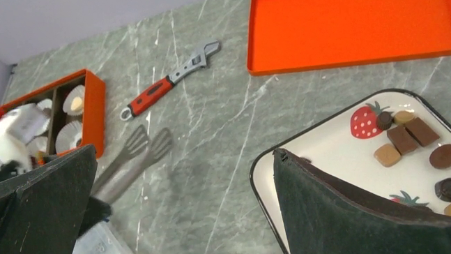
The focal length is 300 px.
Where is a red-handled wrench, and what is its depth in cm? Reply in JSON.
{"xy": [209, 47], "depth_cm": 61.8}
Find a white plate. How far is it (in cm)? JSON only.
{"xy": [70, 133], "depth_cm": 66.0}
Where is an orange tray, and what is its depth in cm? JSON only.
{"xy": [376, 13], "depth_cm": 51.0}
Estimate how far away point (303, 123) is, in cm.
48.2
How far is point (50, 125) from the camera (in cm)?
66.2
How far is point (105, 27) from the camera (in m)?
0.801
